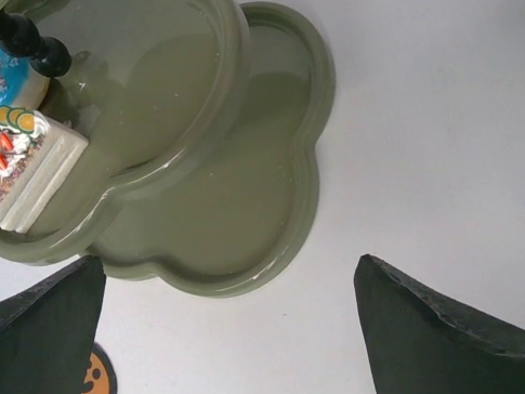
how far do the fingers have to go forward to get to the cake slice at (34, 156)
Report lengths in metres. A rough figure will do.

Approx. 0.11 m.

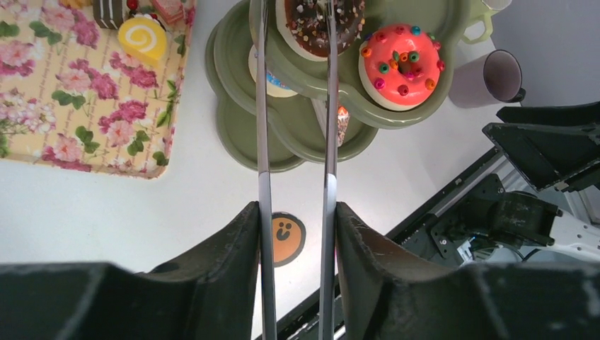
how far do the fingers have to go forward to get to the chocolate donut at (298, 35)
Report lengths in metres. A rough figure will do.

Approx. 0.13 m.

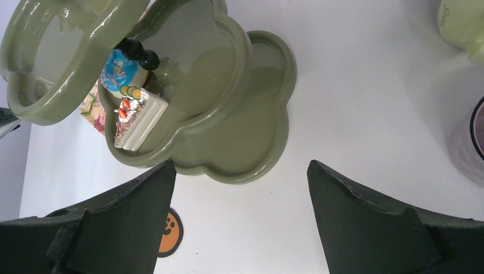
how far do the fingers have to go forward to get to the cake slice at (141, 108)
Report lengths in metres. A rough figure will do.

Approx. 0.11 m.

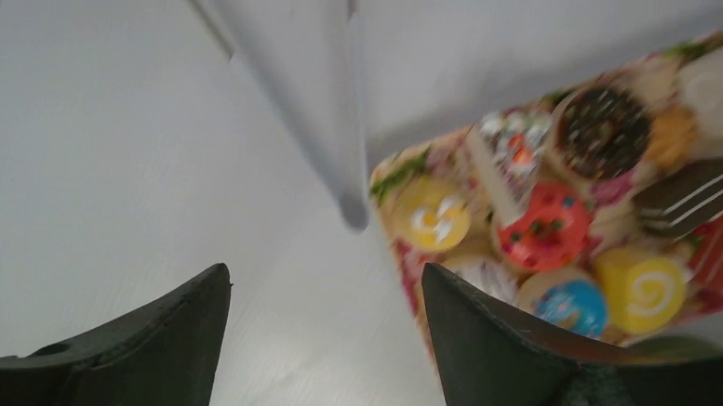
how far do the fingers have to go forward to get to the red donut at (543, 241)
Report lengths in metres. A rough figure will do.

Approx. 0.09 m.

